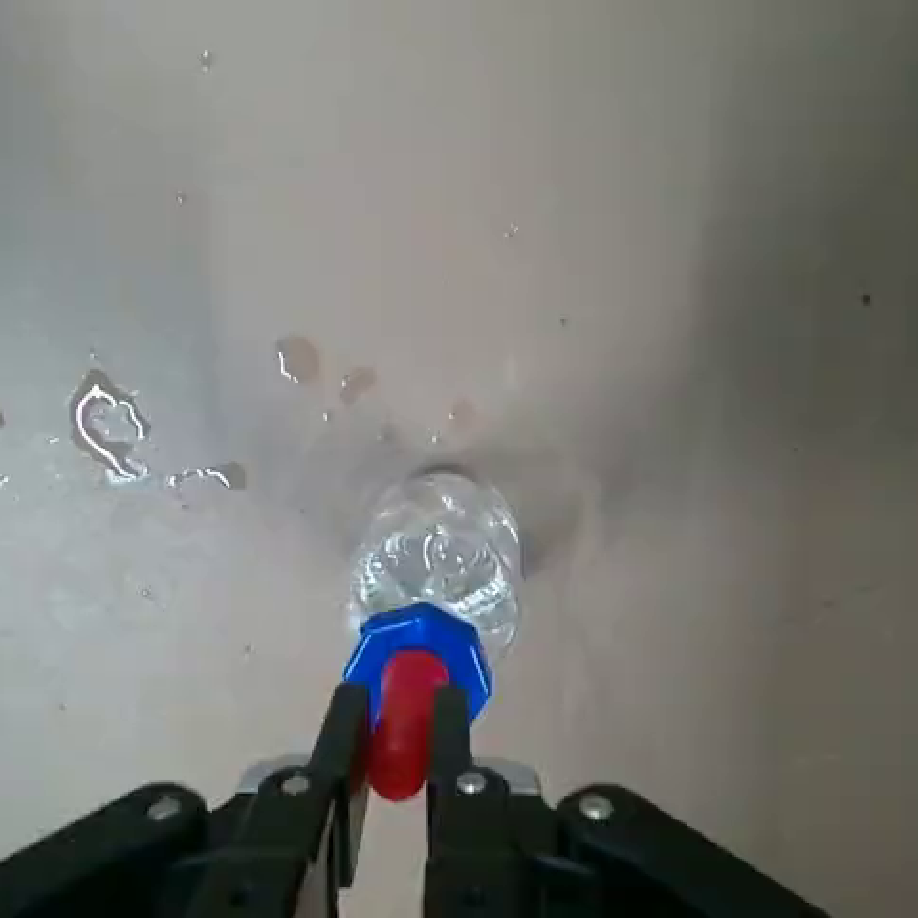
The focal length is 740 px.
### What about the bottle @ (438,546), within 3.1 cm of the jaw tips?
no

